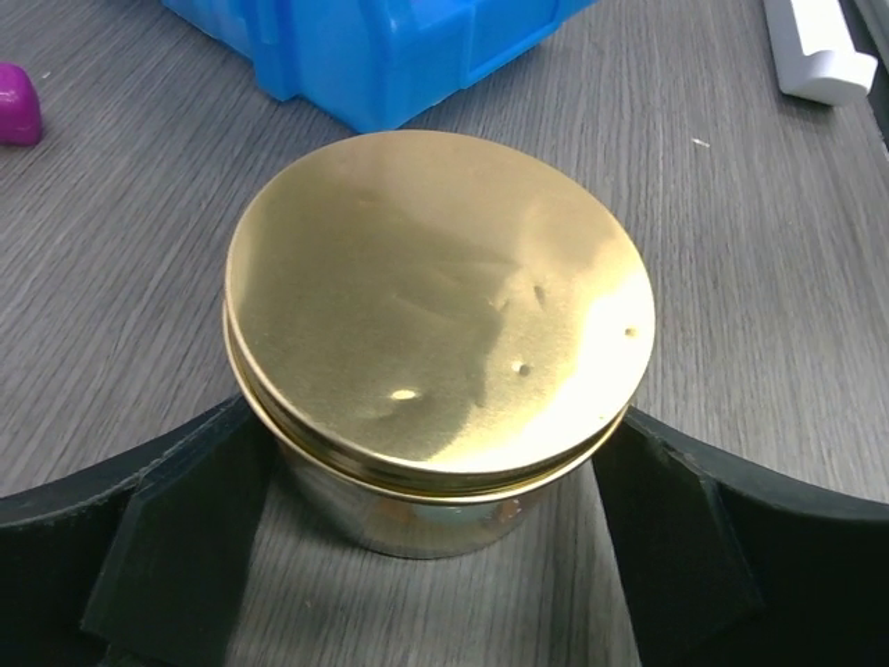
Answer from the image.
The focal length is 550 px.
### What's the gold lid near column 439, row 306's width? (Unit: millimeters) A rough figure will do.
77 mm.

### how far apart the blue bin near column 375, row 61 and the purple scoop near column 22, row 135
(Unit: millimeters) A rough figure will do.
130 mm.

